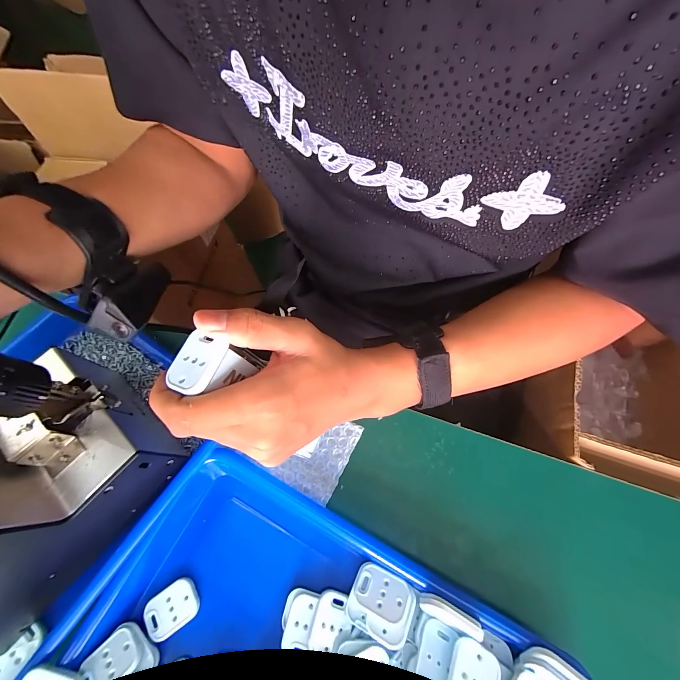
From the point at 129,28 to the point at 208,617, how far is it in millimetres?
423

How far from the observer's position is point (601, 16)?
0.106 meters

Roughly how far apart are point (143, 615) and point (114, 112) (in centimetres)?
109.3

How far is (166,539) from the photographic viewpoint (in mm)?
263

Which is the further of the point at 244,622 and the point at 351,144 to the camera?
the point at 244,622

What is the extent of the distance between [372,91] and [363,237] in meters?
0.150

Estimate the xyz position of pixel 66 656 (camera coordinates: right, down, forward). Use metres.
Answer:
(-0.190, 0.219, 0.220)

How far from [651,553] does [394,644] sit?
236 millimetres

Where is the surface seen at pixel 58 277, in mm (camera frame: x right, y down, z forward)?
(-170, -38, 191)

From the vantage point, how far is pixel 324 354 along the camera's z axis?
205 mm

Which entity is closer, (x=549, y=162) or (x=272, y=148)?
(x=549, y=162)

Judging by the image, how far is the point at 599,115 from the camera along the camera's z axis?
0.423ft

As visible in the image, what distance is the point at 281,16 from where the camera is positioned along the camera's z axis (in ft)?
0.504

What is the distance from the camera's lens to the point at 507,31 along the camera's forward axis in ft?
0.386

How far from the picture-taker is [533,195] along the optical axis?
169 mm

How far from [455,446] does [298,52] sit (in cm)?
30.7

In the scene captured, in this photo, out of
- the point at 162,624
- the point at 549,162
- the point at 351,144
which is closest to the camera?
the point at 549,162

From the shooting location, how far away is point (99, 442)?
22.1 centimetres

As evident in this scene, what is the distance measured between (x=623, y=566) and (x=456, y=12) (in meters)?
0.396

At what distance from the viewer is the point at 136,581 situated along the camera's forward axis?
0.830 ft

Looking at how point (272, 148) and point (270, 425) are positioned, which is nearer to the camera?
point (270, 425)

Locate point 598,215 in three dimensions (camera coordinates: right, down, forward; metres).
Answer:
(0.130, -0.063, 0.160)

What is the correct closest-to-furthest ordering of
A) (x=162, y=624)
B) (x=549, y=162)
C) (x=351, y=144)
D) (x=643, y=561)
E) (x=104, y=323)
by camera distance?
(x=549, y=162) → (x=351, y=144) → (x=104, y=323) → (x=162, y=624) → (x=643, y=561)
